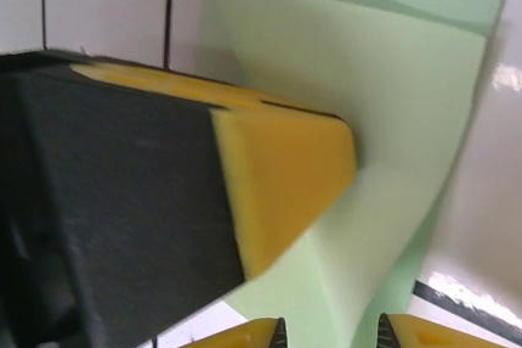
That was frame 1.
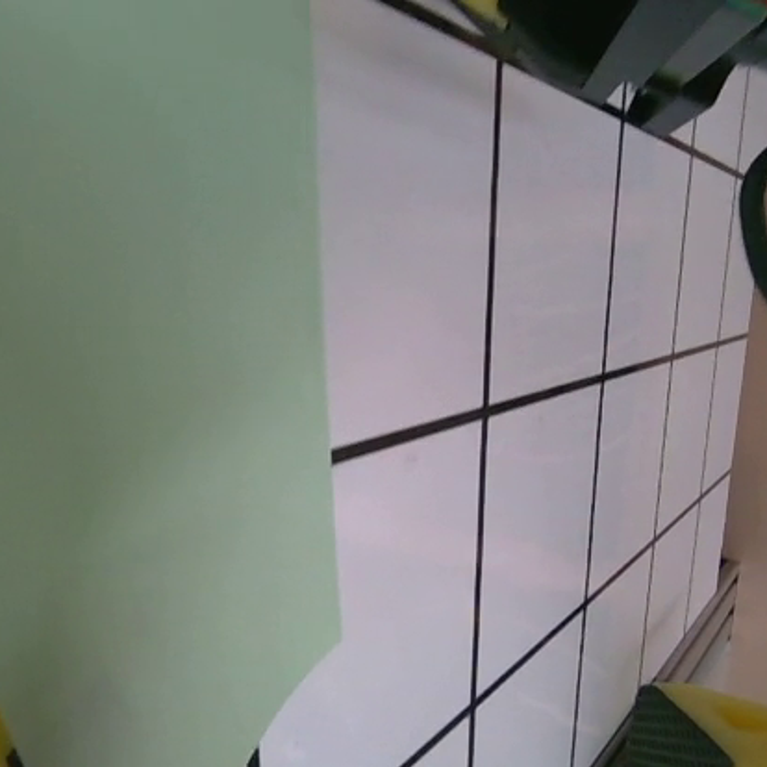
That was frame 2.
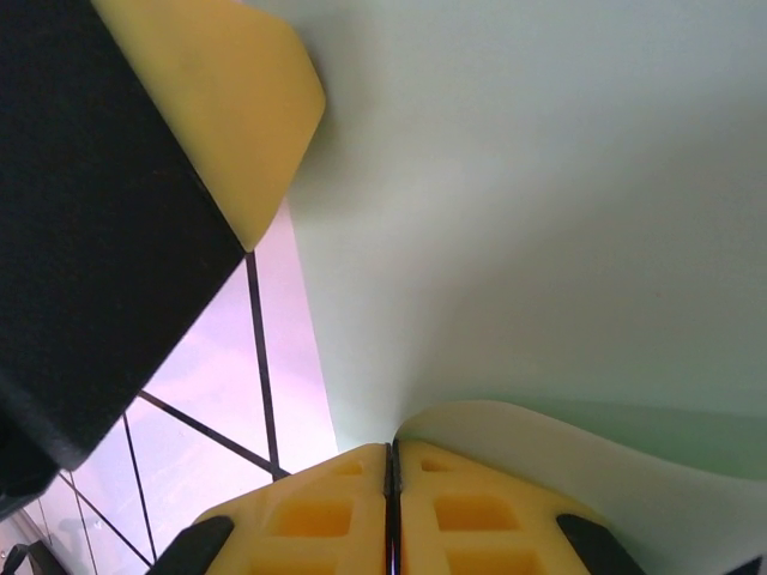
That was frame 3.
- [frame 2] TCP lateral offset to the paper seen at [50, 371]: 49 mm left
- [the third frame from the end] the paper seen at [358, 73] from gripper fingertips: 63 mm
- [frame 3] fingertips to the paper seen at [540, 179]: 60 mm
